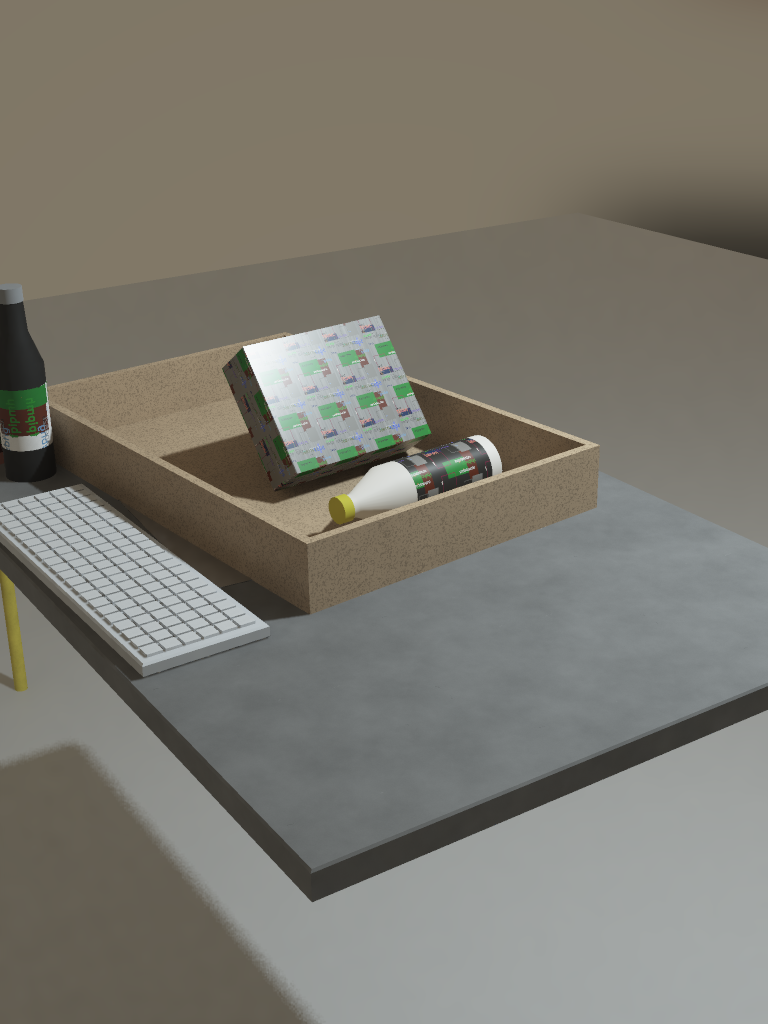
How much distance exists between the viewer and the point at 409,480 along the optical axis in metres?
1.52

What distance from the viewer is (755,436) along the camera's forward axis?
4.49 m

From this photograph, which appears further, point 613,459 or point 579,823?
point 613,459

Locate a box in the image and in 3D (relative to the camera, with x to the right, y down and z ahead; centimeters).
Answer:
[325, 401], at (-6.8, -12.9, 163.8)

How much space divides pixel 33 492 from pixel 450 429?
507 millimetres

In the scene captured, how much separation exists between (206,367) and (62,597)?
0.60m

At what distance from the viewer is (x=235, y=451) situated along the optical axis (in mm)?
1758

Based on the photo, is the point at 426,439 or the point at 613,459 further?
the point at 613,459

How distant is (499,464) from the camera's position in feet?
5.21

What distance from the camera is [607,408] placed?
4754 mm

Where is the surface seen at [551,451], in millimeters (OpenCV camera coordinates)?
(191, -69, 1605)

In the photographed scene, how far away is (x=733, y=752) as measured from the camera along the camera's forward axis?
2831 millimetres

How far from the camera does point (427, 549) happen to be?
56.45 inches

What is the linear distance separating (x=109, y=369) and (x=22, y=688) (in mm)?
2347

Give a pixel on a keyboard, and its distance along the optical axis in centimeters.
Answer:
[124, 581], 139.2 centimeters

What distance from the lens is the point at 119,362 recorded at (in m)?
5.32

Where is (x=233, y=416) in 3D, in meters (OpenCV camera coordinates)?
(-0.201, -0.127, 1.879)

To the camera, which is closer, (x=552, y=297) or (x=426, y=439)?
(x=426, y=439)

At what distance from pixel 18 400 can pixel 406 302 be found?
4.51 m
